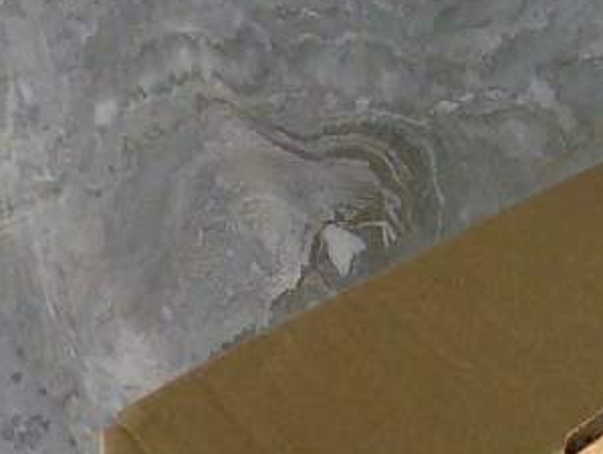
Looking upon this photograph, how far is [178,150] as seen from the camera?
360mm

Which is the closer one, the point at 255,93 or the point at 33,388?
the point at 255,93

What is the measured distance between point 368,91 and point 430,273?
131 millimetres

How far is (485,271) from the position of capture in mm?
130

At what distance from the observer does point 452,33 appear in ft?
0.710

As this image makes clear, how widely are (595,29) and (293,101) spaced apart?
11.8 cm

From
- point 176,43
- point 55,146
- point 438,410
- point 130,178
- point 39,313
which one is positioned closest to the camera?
point 438,410

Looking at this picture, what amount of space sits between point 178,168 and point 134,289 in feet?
0.414

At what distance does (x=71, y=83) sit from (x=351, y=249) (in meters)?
0.222

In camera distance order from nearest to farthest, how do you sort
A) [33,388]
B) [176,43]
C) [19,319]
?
1. [176,43]
2. [19,319]
3. [33,388]

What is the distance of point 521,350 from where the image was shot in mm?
118

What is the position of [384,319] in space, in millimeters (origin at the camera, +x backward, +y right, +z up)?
(-119, 12, -14)

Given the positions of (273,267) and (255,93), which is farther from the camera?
(273,267)

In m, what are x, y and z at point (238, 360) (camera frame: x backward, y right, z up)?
(-0.109, -0.009, -0.019)

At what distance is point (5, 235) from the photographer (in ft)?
2.171

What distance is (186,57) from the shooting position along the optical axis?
32.7 centimetres

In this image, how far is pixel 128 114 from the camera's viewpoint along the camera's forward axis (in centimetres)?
38.8

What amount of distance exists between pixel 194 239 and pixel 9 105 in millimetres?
226

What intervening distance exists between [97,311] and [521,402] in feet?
1.503

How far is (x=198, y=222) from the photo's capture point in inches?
14.50

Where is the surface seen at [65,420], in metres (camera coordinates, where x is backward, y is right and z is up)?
(-0.735, -0.229, -0.187)

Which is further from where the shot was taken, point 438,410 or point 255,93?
point 255,93

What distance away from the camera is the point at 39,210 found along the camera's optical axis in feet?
1.835
